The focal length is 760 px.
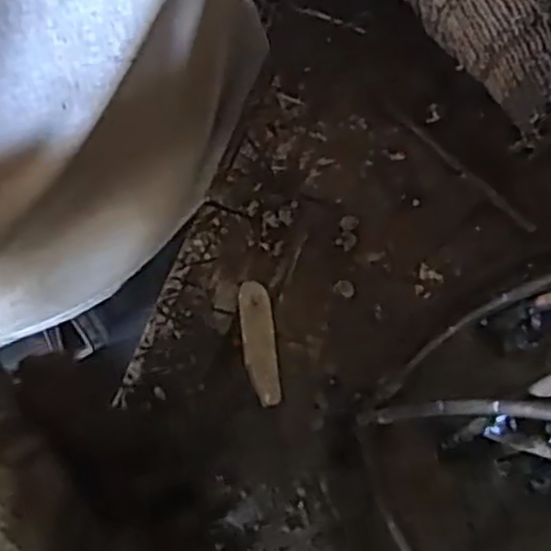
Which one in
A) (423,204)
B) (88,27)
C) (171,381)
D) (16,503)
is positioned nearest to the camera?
(16,503)

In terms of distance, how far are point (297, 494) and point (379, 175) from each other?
13.3 cm

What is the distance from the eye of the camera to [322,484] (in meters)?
0.274

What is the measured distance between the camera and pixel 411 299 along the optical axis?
299mm

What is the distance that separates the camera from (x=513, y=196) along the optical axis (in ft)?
1.012

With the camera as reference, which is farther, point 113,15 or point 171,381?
point 171,381

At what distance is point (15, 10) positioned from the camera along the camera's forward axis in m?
0.223

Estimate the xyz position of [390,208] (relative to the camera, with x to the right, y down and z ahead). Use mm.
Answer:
(46, -26, 313)

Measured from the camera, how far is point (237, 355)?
0.287 m

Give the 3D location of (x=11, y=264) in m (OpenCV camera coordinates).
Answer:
(-0.096, -0.003, 0.278)

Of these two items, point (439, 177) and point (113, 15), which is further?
point (439, 177)

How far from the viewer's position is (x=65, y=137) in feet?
0.777

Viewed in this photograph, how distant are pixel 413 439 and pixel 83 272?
147 mm

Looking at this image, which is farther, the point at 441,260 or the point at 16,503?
the point at 441,260

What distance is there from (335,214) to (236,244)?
42 mm

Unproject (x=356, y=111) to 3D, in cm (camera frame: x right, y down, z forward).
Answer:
(3.4, -6.8, 32.8)

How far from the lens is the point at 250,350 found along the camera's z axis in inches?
11.23

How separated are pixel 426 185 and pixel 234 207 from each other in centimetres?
7.8

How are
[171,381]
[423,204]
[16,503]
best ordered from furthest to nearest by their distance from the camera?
[423,204] → [171,381] → [16,503]

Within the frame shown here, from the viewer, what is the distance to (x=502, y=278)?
30.4 centimetres

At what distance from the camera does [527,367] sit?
295 millimetres

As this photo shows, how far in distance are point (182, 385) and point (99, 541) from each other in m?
0.104

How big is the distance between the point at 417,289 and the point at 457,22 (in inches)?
3.95
